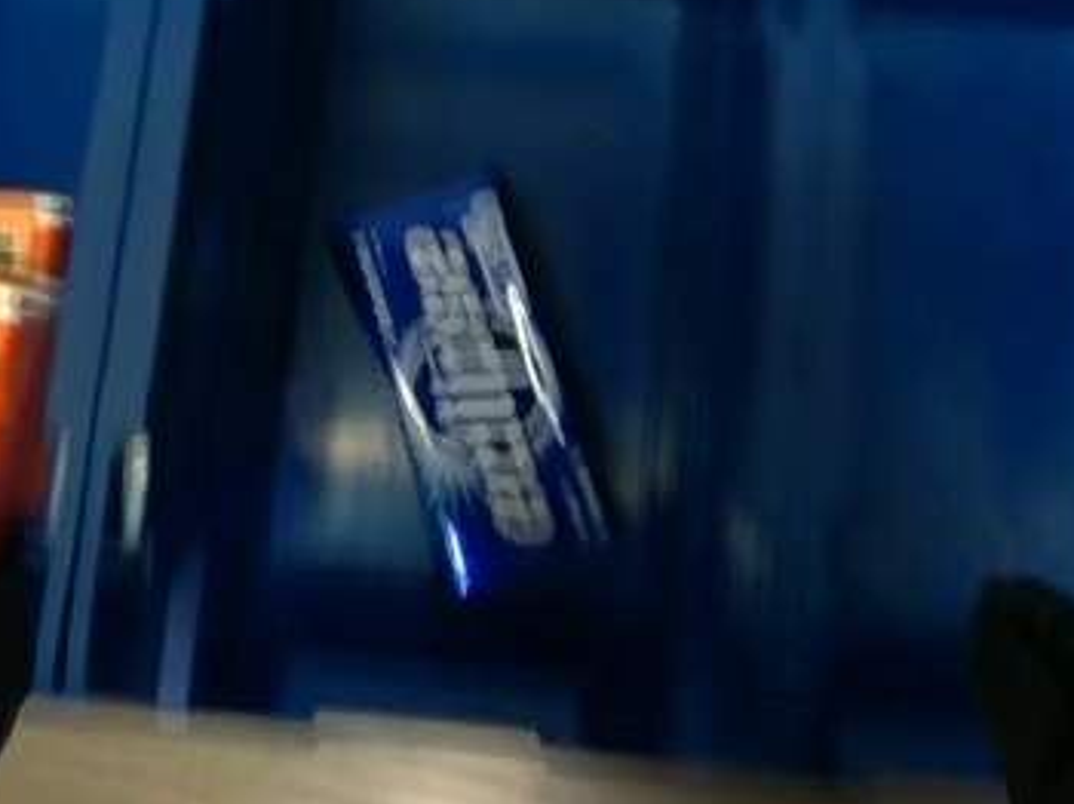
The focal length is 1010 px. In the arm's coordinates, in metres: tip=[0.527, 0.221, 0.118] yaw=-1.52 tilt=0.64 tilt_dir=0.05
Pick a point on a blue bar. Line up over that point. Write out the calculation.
Blue bar: pixel (477, 382)
Spot straight below the gripper: (513, 498)
Error right in the picture ≈ -0.007 m
Error up in the picture ≈ 0.022 m
Picture right, in the arm's axes = (cos(yaw), sin(yaw)) = (cos(-1.52), sin(-1.52)) = (0.051, -0.999)
Picture up, in the arm's axes = (-sin(yaw), cos(yaw)) = (0.999, 0.051)
Move = error right · picture right + error up · picture up = -0.007 · (0.051, -0.999) + 0.022 · (0.999, 0.051) = (0.022, 0.008) m
New position = tip + move = (0.527, 0.221) + (0.022, 0.008) = (0.549, 0.229) m
Length of the move = √(0.022² + 0.008²) = 0.023 m
Lined up already (within 0.02 m)? 0.023 ≥ 0.02, so no
